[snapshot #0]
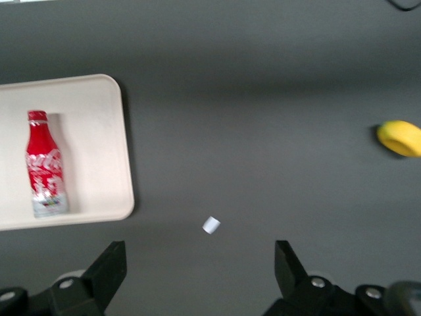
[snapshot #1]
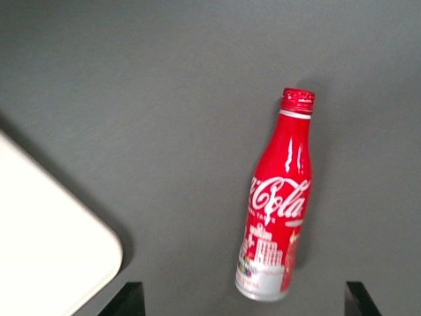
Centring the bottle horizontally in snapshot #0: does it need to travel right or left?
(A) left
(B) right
(B) right
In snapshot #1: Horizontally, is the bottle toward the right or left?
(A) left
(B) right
(B) right
